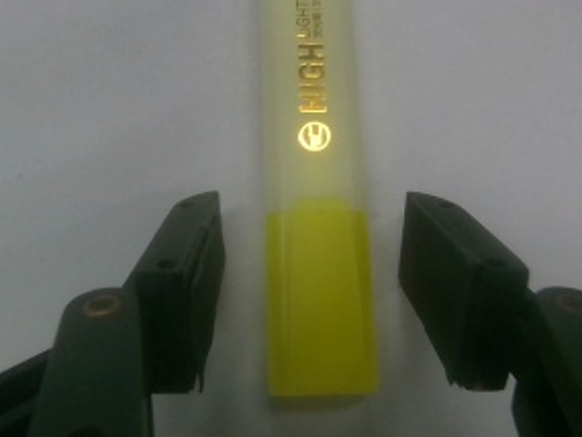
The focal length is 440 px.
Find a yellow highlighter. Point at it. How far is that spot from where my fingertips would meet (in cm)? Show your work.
Where the fingertips would meet: pixel (307, 229), depth ≈ 11.4 cm
Yellow highlighter: pixel (319, 272), depth ≈ 10.7 cm
Ahead = object depth - fingertip depth = 10.7 - 11.4 = -0.7 cm
Right of the fingertips ≈ 0.2 cm
Down from the fingertips ≈ 1.0 cm
Total distance = √(ahead² + right² + down²) = √((-0.7)² + 0.2² + 1.0²) = 1.2 cm
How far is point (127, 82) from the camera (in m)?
0.125
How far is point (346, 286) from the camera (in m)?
0.107
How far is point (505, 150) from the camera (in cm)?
12.4
